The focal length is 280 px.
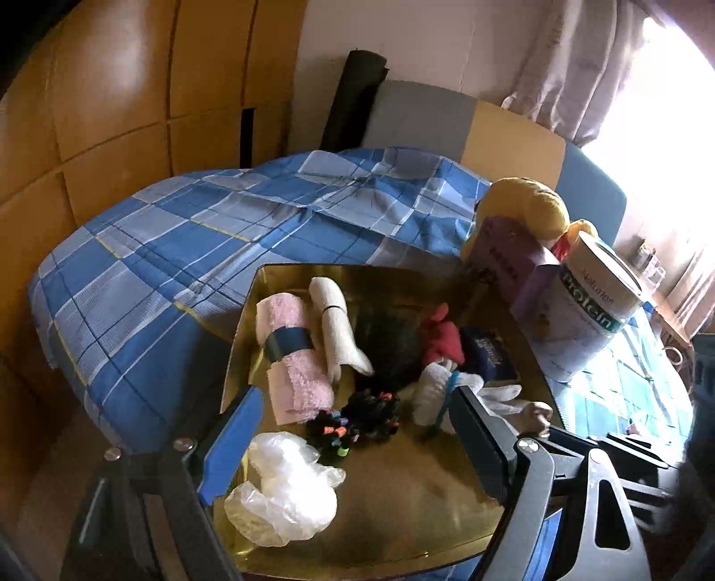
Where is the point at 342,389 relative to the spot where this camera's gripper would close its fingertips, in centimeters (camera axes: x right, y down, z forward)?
(-1.1, 3.4, 10.5)

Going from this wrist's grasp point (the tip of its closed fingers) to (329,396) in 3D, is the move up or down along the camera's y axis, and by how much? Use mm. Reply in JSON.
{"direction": "down", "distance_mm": 30}

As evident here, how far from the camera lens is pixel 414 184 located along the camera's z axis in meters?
0.61

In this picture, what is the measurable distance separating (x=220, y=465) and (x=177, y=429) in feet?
0.54

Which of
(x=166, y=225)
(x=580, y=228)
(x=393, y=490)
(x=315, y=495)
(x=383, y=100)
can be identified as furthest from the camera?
(x=383, y=100)

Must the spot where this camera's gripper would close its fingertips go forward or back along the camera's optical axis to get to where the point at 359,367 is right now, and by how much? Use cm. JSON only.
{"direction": "forward", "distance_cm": 8.3}

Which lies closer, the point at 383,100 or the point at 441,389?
the point at 441,389

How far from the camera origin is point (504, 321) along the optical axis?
28.0 centimetres

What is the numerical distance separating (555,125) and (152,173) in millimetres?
1502

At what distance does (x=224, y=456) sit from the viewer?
0.07 m

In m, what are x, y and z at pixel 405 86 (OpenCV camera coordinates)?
(0.192, -0.853, 0.760)

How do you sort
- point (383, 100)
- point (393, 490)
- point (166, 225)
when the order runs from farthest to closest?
point (383, 100) > point (166, 225) > point (393, 490)

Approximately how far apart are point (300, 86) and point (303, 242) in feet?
3.97

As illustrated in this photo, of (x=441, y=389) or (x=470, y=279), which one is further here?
(x=470, y=279)

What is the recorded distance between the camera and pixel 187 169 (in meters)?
0.73

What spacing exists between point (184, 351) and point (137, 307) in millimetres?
111

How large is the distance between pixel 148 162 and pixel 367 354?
0.87 m

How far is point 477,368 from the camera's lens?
245 millimetres

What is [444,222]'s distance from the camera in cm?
50.7

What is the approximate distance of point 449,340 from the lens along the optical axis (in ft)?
0.81

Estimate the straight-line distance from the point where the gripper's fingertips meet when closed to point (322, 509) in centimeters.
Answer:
9.2

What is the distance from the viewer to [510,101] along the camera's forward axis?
75.2 cm

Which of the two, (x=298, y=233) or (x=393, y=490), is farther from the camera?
(x=298, y=233)

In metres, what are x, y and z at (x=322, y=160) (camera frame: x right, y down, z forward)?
(-0.087, -0.416, 0.668)

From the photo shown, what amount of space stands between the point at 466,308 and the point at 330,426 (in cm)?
23.3

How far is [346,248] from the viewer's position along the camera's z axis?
40.5 cm

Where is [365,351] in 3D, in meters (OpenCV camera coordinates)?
(0.010, 0.036, 0.247)
